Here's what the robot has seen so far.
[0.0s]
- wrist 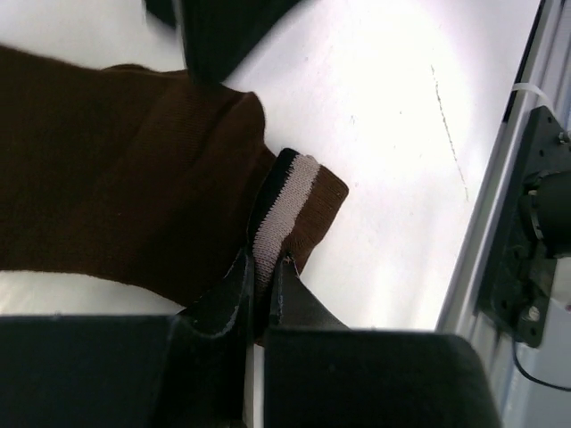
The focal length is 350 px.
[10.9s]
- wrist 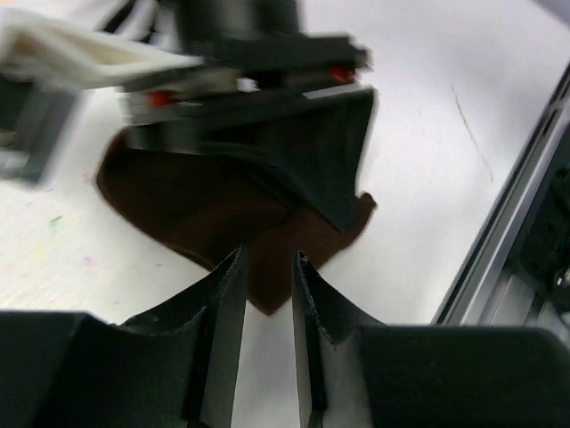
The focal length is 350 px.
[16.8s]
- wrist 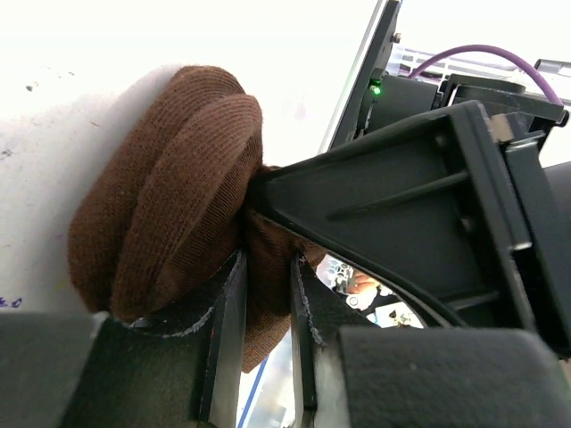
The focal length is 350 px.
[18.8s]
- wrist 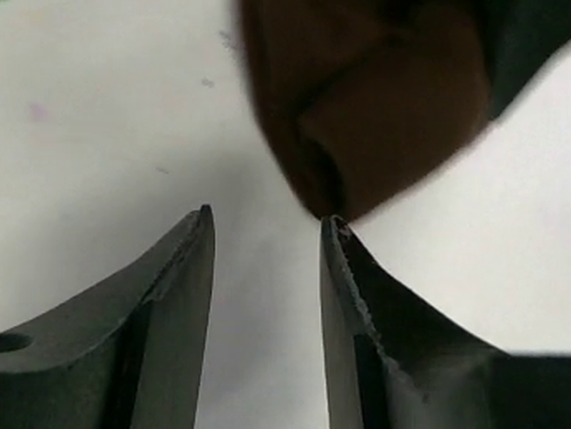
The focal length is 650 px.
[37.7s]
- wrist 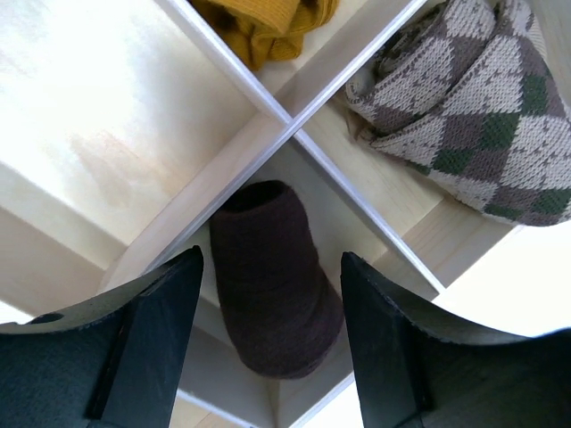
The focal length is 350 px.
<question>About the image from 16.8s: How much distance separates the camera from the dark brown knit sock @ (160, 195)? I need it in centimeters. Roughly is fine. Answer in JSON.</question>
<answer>{"estimate_cm": 9}</answer>
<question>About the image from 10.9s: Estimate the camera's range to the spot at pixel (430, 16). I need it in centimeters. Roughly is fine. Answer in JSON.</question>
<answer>{"estimate_cm": 35}</answer>
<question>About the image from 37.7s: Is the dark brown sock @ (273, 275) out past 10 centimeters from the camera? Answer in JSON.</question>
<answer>{"estimate": true}</answer>
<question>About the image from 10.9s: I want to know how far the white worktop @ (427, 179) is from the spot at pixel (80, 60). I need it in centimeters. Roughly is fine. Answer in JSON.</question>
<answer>{"estimate_cm": 24}</answer>
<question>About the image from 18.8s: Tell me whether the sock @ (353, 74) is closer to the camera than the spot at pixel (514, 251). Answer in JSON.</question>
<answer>{"estimate": true}</answer>
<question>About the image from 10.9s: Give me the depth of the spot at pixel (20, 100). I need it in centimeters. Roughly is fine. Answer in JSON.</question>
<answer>{"estimate_cm": 10}</answer>
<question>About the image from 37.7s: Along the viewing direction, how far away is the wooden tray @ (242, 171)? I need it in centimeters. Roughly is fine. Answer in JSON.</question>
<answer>{"estimate_cm": 12}</answer>
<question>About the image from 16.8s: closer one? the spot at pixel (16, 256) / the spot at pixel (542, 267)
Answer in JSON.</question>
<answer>{"estimate": "spot at pixel (16, 256)"}</answer>
